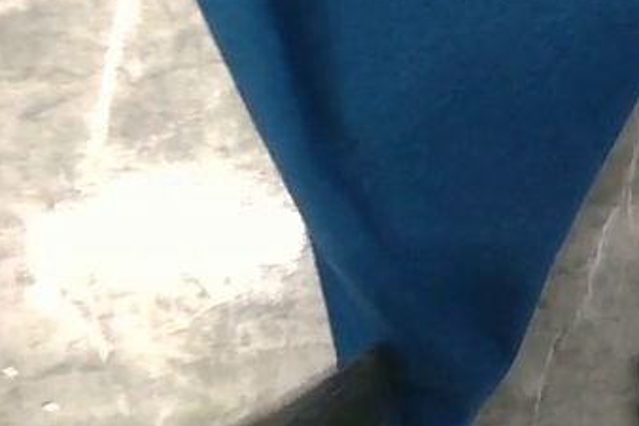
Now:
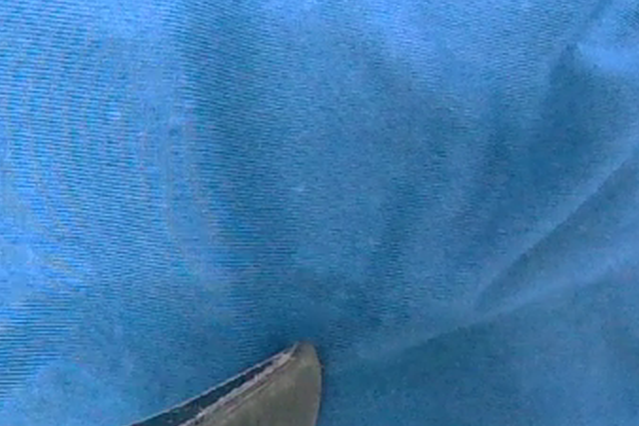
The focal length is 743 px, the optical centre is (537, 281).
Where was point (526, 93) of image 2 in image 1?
out of view
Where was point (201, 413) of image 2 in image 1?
on the gripper
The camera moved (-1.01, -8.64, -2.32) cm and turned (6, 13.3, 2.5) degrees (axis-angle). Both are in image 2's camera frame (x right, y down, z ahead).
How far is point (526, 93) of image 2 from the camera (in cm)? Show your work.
In image 1: out of view, so can't triangulate
Depth ≈ 15.6 cm
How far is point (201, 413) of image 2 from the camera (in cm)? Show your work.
In image 1: it moves with the camera, so can't triangulate
Depth ≈ 10.6 cm
